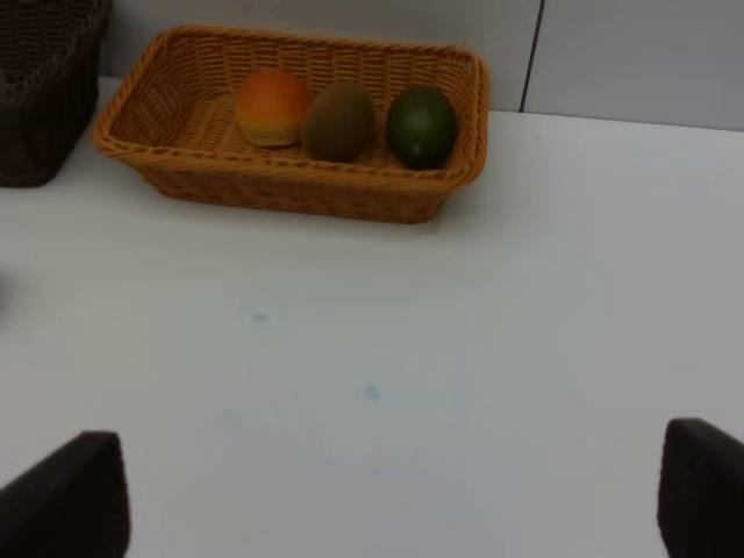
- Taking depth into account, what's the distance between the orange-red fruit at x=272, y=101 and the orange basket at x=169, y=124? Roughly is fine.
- 0.10 meters.
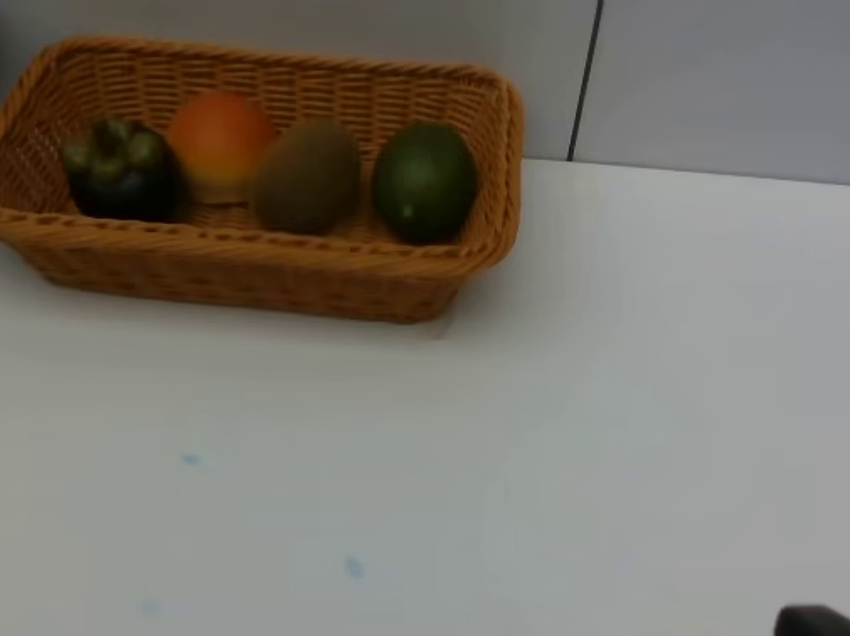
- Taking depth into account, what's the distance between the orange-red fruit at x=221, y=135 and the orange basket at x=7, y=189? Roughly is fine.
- 0.12 meters.
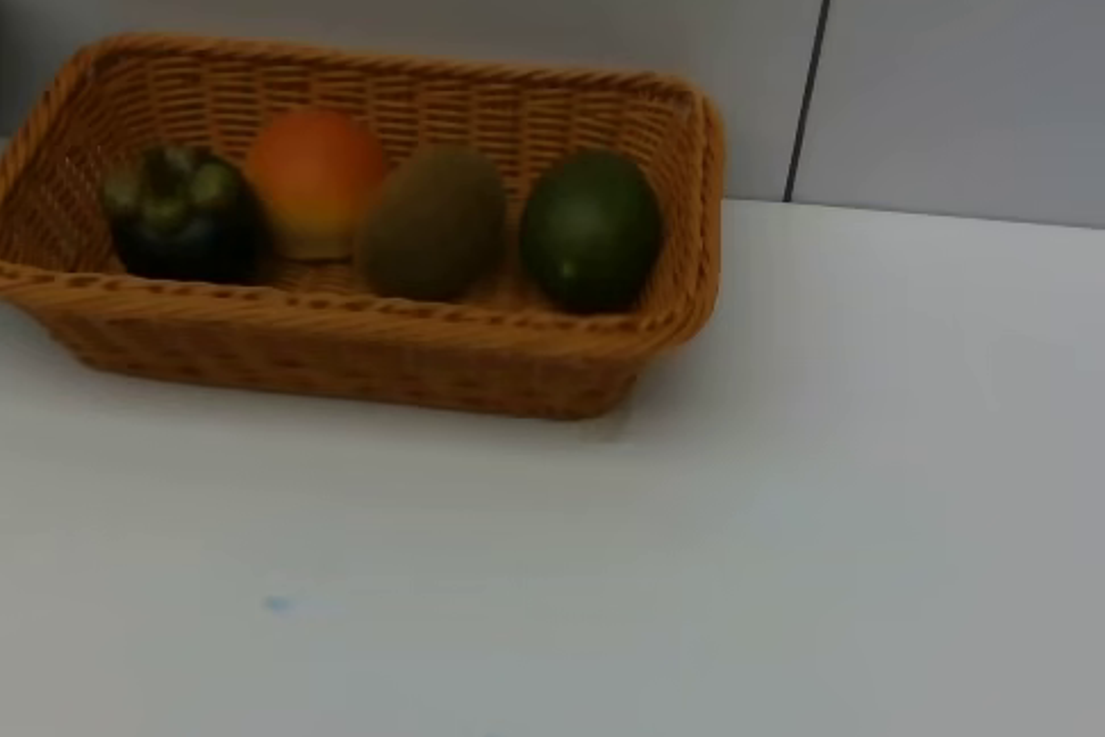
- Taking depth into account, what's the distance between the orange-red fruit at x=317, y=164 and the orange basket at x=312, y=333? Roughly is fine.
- 0.12 meters.
